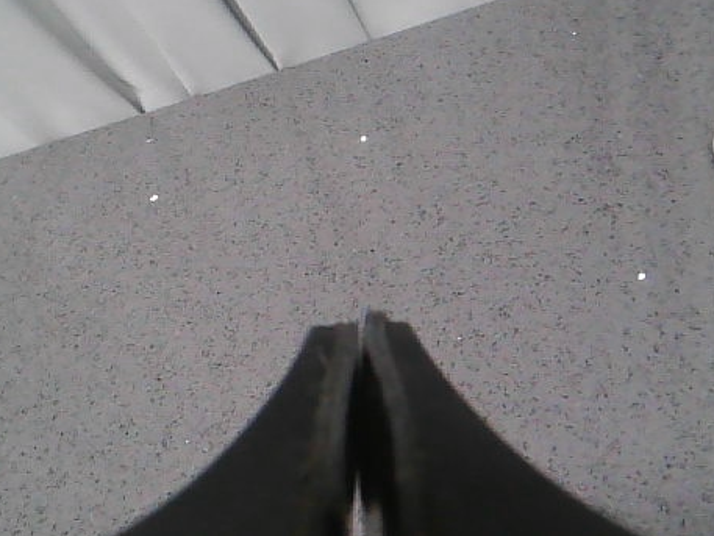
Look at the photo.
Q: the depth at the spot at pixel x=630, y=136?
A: About 50.9 centimetres
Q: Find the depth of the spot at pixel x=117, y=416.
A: About 52.8 centimetres
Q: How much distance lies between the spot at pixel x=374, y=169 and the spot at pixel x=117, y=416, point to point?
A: About 24.9 centimetres
